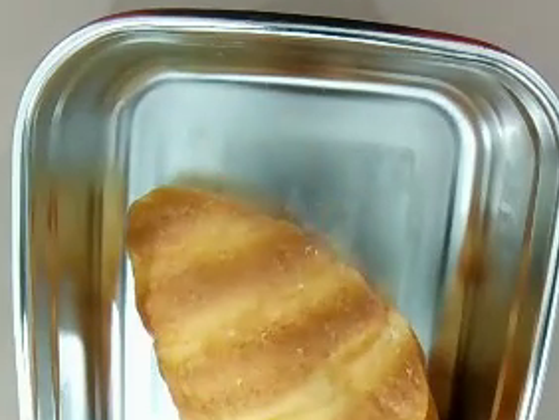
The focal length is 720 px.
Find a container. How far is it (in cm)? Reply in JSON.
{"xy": [417, 145], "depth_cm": 19.9}
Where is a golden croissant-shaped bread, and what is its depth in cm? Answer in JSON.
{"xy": [292, 369], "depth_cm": 17.6}
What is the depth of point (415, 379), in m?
0.190
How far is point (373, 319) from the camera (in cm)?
18.4
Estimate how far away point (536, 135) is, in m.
0.156
